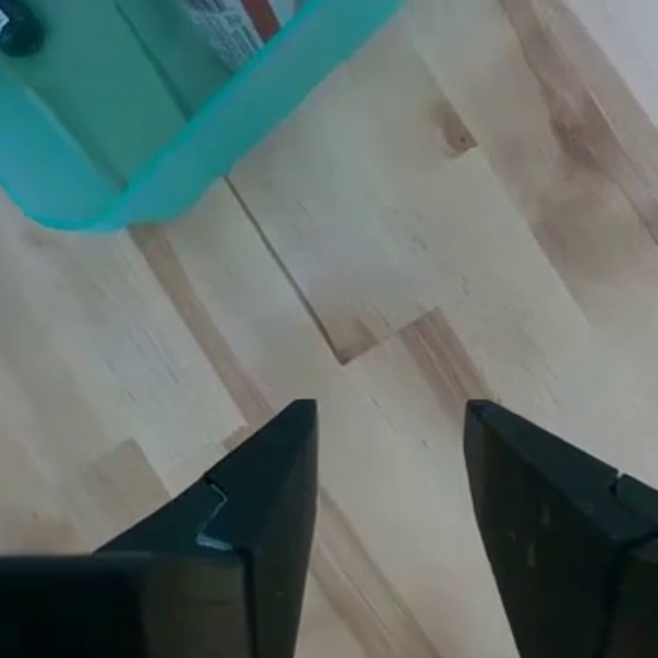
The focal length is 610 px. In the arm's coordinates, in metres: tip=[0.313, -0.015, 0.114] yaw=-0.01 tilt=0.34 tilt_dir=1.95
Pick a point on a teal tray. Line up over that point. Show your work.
Teal tray: pixel (113, 121)
Where the gripper would land: (418, 364)
Gap right in the picture ~ -0.118 m
Gap up in the picture ~ 0.094 m
Picture right, in the arm's axes = (cos(yaw), sin(yaw)) = (cos(-0.01), sin(-0.01)) = (1.000, -0.010)
Picture up, in the arm's axes = (-sin(yaw), cos(yaw)) = (0.010, 1.000)
Move = gap right * picture right + gap up * picture up = -0.118 * (1.000, -0.010) + 0.094 * (0.010, 1.000) = (-0.117, 0.095) m
Target = tip + move = (0.313, -0.015) + (-0.117, 0.095) = (0.196, 0.080) m
Distance to move = sqrt((-0.117)**2 + 0.095**2) = 0.151 m
Lined up to begin with (within 0.02 m)? 0.151 >= 0.02, so no
